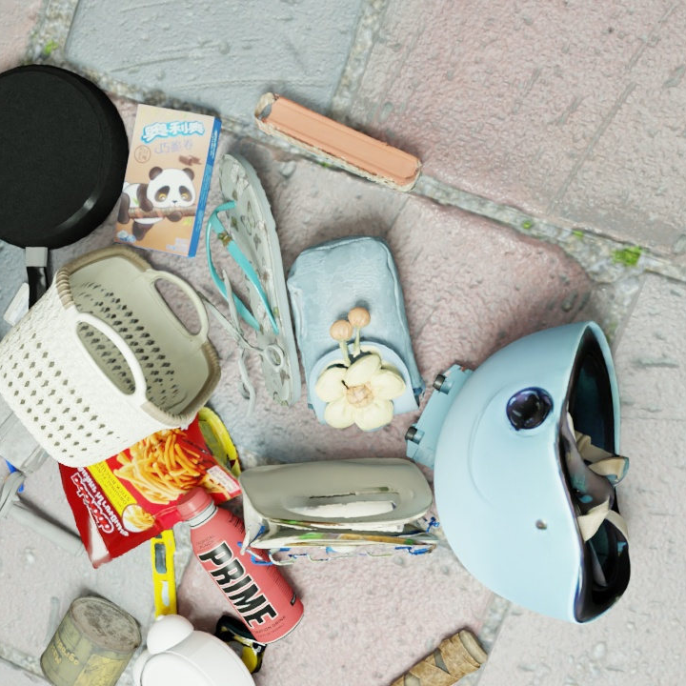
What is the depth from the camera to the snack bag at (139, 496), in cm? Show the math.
Opposite edges: (74, 519), (238, 453)
True size parallel to the image plane ≈ 19.6 cm
Size in pixels = √((238 - 74)² + (519 - 453)²) = 177 px
Focal length ≈ 870 px
Depth = focal length · true size / size in pixels = 870 · 19.6 / 177 = 96.3 cm
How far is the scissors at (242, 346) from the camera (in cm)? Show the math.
Opposite edges: (200, 288), (251, 411)
True size parallel to the image plane ≈ 13.9 cm
Size in pixels = √((251 - 200)² + (411 - 288)²) = 133 px
Depth = focal length · true size / size in pixels = 870 · 13.9 / 133 = 90.9 cm
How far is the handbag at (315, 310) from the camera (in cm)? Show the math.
Opposite edges: (360, 236), (393, 414)
True size parallel to the image plane ≈ 17.9 cm
Size in pixels = √((393 - 360)² + (414 - 236)²) = 181 px
Depth = focal length · true size / size in pixels = 870 · 17.9 / 181 = 86.0 cm
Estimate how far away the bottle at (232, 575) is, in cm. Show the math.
Opposite edges: (187, 492), (287, 633)
True size parallel to the image plane ≈ 18.3 cm
Size in pixels = √((287 - 187)² + (633 - 492)²) = 173 px
Depth = focal length · true size / size in pixels = 870 · 18.3 / 173 = 92.0 cm
